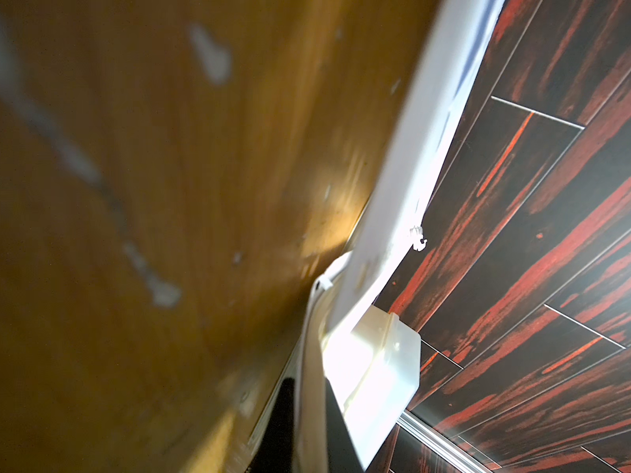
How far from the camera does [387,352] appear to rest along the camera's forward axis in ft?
1.225

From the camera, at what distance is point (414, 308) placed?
57.8 cm

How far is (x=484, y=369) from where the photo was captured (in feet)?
1.808

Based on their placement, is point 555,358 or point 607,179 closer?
point 607,179

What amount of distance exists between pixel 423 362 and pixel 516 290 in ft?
0.914

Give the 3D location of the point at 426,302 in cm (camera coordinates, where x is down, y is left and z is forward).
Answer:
(12.6, -22.3, 55.3)

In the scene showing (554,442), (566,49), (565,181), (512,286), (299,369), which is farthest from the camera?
(554,442)

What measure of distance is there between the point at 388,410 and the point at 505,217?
1.012 feet

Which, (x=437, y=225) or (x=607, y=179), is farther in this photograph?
(x=437, y=225)

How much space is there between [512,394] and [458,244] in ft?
1.050

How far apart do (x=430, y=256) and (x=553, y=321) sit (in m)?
0.194

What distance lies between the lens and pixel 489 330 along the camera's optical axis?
1.659 ft

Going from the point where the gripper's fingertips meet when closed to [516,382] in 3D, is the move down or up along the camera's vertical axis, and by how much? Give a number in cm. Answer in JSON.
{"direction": "down", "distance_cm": 20.8}

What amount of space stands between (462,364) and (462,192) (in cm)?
35.9

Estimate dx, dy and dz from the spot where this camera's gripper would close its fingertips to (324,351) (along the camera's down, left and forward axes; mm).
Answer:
(-12, -9, 2)

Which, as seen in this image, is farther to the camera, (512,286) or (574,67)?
(512,286)

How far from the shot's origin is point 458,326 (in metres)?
0.538

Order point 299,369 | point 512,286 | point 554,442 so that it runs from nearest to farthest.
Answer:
point 299,369 → point 512,286 → point 554,442

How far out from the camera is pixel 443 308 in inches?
21.23

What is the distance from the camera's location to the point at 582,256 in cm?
38.2

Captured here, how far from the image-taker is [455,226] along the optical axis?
0.455 meters

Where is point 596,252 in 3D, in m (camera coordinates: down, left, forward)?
(0.020, -0.366, 0.371)

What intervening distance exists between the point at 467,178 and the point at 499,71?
13.0cm

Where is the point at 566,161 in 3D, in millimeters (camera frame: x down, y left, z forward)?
(-87, -306, 347)

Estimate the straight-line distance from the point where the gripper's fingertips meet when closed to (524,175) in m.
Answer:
0.421

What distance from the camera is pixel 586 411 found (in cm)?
48.1
